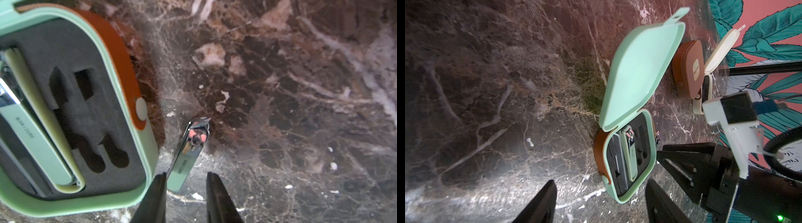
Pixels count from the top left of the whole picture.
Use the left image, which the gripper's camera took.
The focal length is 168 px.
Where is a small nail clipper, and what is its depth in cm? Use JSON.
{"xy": [188, 154], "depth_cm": 10.0}
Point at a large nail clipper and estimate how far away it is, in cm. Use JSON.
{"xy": [33, 138], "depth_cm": 9.3}
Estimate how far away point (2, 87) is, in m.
0.080
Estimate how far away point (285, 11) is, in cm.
8.0
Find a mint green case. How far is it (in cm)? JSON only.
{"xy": [77, 205], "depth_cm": 11.1}
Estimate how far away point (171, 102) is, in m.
0.099
